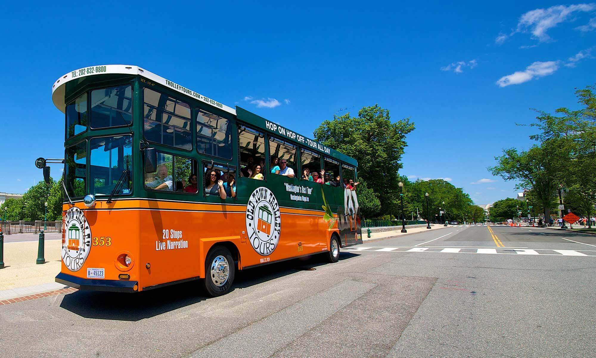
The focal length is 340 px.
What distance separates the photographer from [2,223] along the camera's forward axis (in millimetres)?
35875

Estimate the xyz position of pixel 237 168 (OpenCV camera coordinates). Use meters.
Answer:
(-1.33, -0.23, 7.42)

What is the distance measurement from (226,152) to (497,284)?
6.73 meters

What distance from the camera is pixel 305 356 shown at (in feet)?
12.3

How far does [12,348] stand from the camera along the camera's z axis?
413 centimetres

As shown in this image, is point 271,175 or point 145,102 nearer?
point 145,102

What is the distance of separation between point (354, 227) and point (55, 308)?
10.3 metres

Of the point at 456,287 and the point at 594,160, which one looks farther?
the point at 594,160

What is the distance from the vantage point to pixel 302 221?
394 inches

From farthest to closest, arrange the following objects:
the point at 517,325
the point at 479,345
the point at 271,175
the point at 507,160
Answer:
the point at 507,160 → the point at 271,175 → the point at 517,325 → the point at 479,345

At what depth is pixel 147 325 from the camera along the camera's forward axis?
16.4 ft

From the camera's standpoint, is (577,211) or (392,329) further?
(577,211)

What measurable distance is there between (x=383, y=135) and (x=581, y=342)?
4229 cm

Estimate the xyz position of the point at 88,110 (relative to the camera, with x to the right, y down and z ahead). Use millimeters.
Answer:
(-3666, -1194, 5934)

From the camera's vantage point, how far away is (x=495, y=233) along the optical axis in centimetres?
3384

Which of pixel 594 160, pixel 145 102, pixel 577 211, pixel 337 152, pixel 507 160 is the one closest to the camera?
pixel 145 102

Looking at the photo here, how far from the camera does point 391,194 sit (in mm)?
49062

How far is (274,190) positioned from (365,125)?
37.6 meters

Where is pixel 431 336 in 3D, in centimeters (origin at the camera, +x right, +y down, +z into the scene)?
(172, 202, 438)

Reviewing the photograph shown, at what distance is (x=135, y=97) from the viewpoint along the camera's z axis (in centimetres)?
560

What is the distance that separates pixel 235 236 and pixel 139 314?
2263 mm

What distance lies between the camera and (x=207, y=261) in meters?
6.51

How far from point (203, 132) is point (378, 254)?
400 inches
